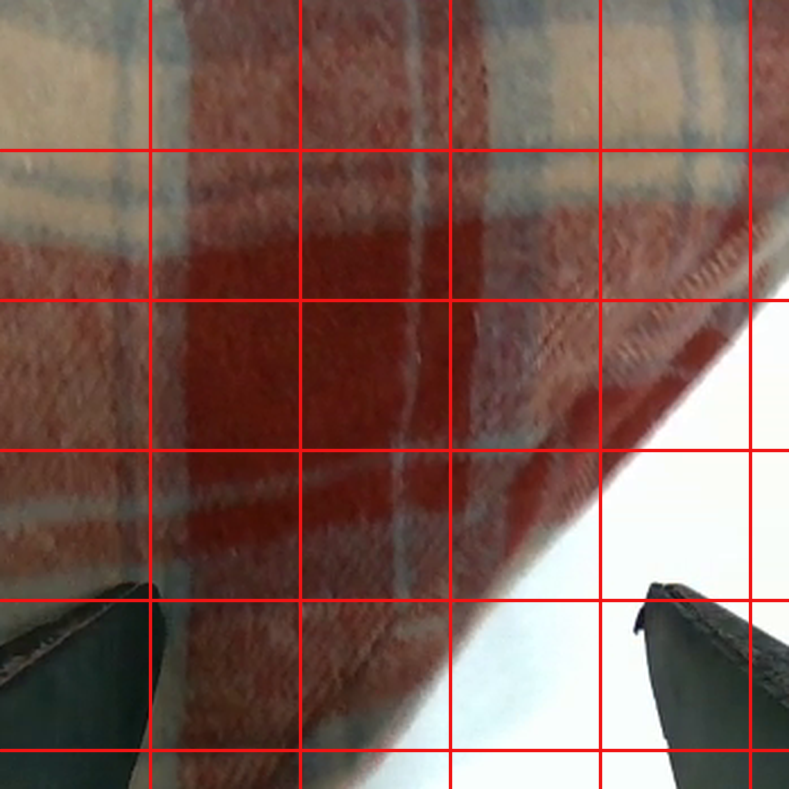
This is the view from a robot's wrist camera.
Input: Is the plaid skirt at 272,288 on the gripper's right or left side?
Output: left
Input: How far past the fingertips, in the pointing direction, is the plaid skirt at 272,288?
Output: 0.030 meters
